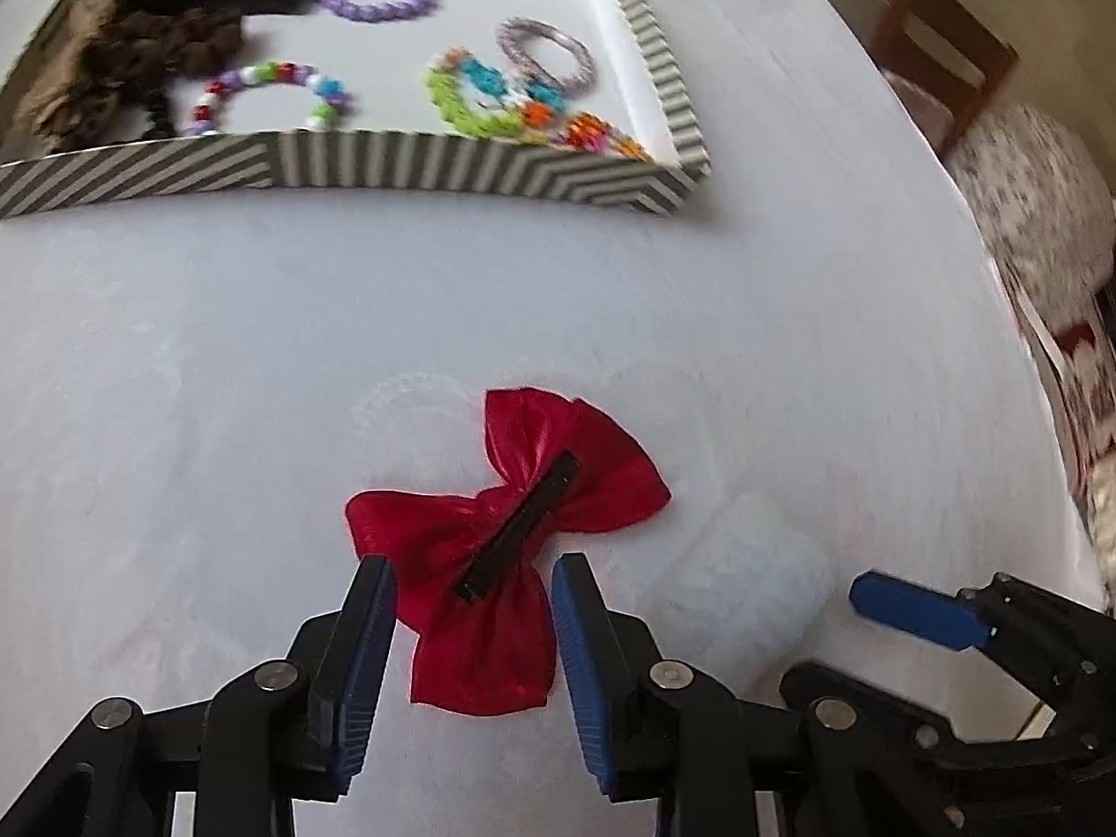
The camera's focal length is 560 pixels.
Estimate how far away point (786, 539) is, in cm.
16.5
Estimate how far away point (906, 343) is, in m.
0.266
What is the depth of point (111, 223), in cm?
18.6
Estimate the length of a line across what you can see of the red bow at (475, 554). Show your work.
Real span ≈ 9.6 cm
Endpoints: (415, 653), (570, 400)
Span in the image = √((570 - 415)² + (653 - 400)²) = 297 px
